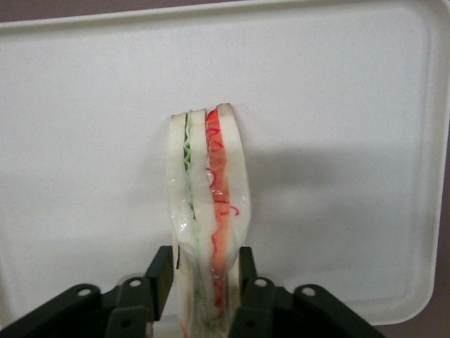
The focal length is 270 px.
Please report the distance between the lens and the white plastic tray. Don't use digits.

two hundred seven millimetres

